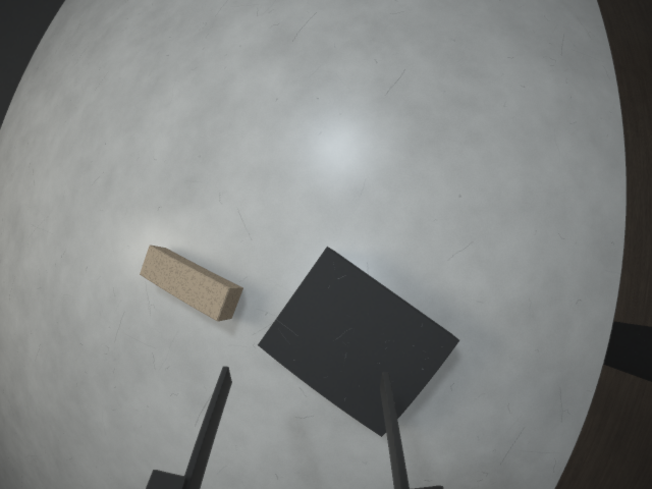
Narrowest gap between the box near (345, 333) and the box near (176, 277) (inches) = 1.4
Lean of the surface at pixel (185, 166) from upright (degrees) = 90
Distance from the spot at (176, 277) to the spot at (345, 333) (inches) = 5.1
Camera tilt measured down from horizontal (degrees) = 77
